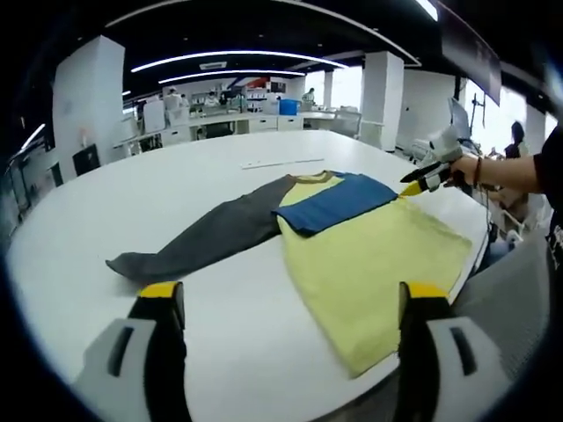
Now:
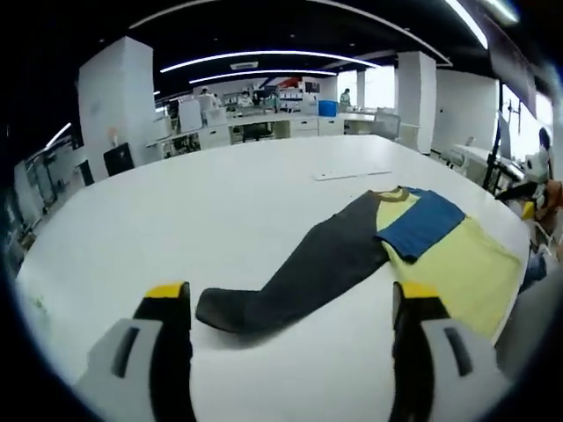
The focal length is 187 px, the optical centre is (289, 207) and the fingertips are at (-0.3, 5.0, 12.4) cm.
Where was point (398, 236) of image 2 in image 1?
[300, 212]
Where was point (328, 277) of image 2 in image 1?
[216, 244]
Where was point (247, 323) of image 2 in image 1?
[144, 274]
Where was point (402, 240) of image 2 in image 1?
[303, 215]
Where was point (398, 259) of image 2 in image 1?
[290, 232]
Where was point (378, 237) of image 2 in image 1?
[274, 212]
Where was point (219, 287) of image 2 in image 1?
[135, 252]
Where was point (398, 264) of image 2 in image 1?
[287, 236]
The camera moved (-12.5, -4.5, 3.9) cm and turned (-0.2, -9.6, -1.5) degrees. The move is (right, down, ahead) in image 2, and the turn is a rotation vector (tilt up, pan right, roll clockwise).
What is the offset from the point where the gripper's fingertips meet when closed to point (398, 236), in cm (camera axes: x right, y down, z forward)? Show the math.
Same point in image 1: (300, 212)
Lens distortion: too large to triangulate
Depth ≈ 29.8 cm
Right of the camera ≈ 20.1 cm
Down from the camera ≈ 5.3 cm
From the fingertips = (right, down, depth) − fingertips = (20.1, 5.3, 29.8) − (-0.3, 5.0, 12.4) = (20.4, 0.3, 17.4) cm
If I closed now, would that point be between the fingertips? no
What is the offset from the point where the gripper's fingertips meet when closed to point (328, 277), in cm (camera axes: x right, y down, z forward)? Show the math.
Same point in image 1: (216, 244)
Lens distortion: too large to triangulate
Depth ≈ 24.9 cm
Right of the camera ≈ 5.5 cm
Down from the camera ≈ 9.9 cm
From the fingertips = (right, down, depth) − fingertips = (5.5, 9.9, 24.9) − (-0.3, 5.0, 12.4) = (5.8, 4.9, 12.5) cm
If I closed now, would that point be between the fingertips? no
